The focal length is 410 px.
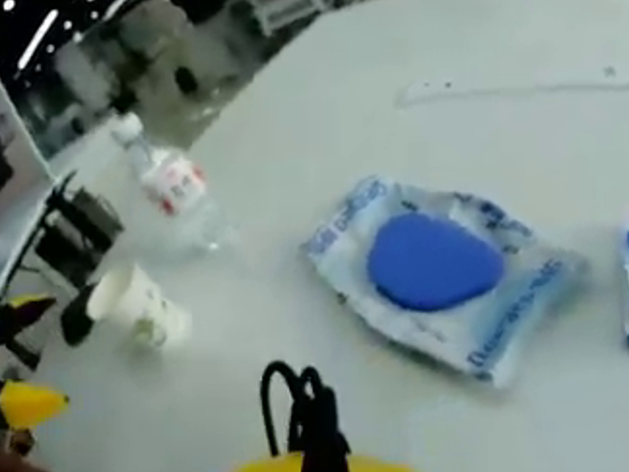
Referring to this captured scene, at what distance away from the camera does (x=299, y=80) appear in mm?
728

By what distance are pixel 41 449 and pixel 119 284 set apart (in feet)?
0.84

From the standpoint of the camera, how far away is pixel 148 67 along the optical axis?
14.360ft

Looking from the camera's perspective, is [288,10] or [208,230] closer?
[208,230]

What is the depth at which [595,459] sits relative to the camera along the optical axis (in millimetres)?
151

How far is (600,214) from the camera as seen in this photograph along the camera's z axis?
0.808ft

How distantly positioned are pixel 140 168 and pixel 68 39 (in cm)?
521.5

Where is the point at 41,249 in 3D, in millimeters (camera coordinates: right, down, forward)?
(-1211, 30, 1538)

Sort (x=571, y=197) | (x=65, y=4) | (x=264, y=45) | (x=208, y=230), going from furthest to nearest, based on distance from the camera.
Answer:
(x=65, y=4) > (x=264, y=45) > (x=208, y=230) > (x=571, y=197)

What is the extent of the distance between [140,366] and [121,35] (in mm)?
5042

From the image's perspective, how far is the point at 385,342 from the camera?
0.883ft

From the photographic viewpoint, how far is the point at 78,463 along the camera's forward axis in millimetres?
329

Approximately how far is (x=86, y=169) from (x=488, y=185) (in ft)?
6.40

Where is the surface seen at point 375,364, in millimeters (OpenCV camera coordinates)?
(41, 85, 261)

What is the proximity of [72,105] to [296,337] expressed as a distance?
17.193ft

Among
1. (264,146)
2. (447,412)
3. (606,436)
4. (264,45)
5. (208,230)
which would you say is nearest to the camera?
(606,436)

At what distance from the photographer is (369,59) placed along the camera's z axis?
648mm

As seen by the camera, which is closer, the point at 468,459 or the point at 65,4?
the point at 468,459

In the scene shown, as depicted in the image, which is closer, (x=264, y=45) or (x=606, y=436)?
(x=606, y=436)

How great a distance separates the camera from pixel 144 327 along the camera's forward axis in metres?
0.35

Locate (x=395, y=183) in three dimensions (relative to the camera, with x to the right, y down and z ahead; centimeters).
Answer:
(7.2, -4.8, 36.1)

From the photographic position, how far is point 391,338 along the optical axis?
0.27 m

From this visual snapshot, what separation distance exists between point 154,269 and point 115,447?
0.24 m
